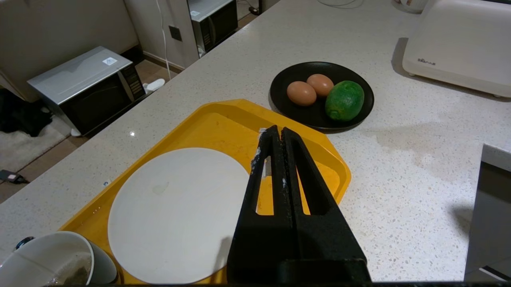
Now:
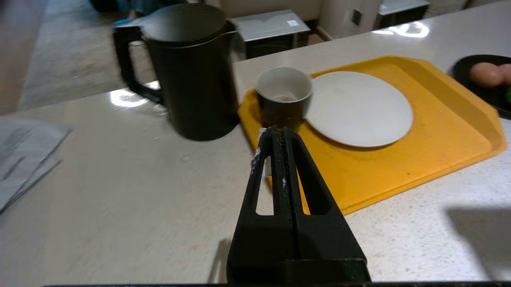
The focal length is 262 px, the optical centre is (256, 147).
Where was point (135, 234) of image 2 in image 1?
out of view
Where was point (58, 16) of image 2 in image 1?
out of view
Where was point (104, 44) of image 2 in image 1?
out of view
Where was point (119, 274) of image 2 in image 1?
out of view
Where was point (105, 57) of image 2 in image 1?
out of view
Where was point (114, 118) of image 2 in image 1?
out of view
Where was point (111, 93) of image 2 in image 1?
out of view
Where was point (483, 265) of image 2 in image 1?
out of view
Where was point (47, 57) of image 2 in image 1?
out of view
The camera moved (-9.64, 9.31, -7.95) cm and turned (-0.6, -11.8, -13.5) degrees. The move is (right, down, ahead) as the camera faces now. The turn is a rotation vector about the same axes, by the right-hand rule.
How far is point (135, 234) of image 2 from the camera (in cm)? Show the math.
Match in image 1: out of view, so can't triangulate
Depth by eye ≈ 35.9 cm
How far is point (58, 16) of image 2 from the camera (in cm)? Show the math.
Match in image 1: out of view, so can't triangulate
Depth by eye ≈ 263.8 cm
